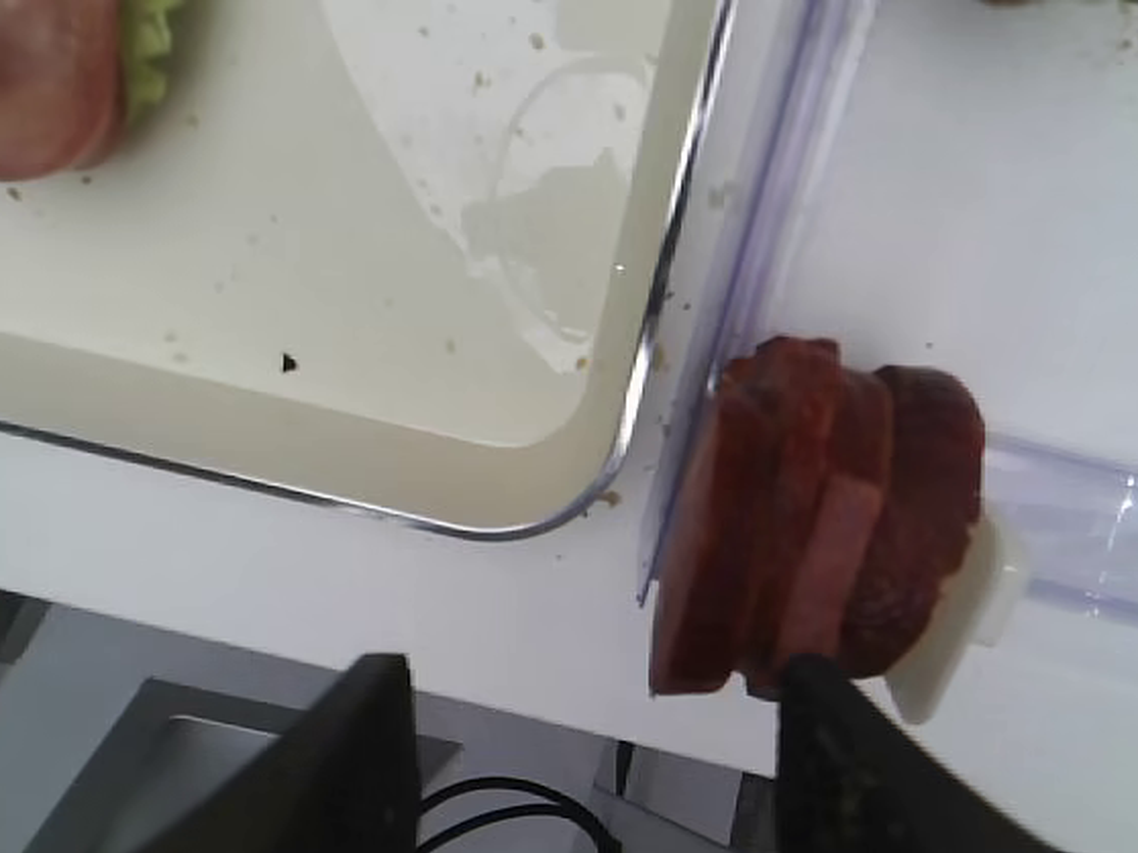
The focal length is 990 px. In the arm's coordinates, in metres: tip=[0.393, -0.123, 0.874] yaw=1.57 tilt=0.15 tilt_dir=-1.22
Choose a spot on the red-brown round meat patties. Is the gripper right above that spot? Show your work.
Red-brown round meat patties: pixel (818, 523)
Going straight down, the gripper lands at: (663, 408)
Error right in the image ≈ 0.029 m
Error up in the image ≈ 0.005 m (measured in the arm's xy plane; from this camera angle, the point appears below the landing spot)
Image right, in the arm's axes = (cos(yaw), sin(yaw)) = (cos(1.57), sin(1.57)) = (0.001, 1.000)
Image up, in the arm's axes = (-sin(yaw), cos(yaw)) = (-1.000, 0.001)
Move = error right · image right + error up · image up = 0.029 · (0.001, 1.000) + 0.005 · (-1.000, 0.001) = (-0.005, 0.029) m
Goal = tip + move = (0.393, -0.123) + (-0.005, 0.029) = (0.388, -0.094) m
Length of the move = √((-0.005)² + 0.029²) = 0.029 m
Lined up (within 0.02 m)? 0.029 ≥ 0.02, so no
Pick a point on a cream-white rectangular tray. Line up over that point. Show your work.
Cream-white rectangular tray: pixel (347, 439)
Going straight down, the gripper lands at: (663, 408)
Error right in the image ≈ -0.067 m
Error up in the image ≈ -0.007 m
Image right, in the arm's axes = (cos(yaw), sin(yaw)) = (cos(1.57), sin(1.57)) = (0.001, 1.000)
Image up, in the arm's axes = (-sin(yaw), cos(yaw)) = (-1.000, 0.001)
Move = error right · image right + error up · image up = -0.067 · (0.001, 1.000) + (-0.007) · (-1.000, 0.001) = (0.007, -0.067) m
Goal = tip + move = (0.393, -0.123) + (0.007, -0.067) = (0.400, -0.190) m
Length of the move = √(0.007² + (-0.067)²) = 0.067 m
Already lined up (within 0.02 m)? 0.067 ≥ 0.02, so no
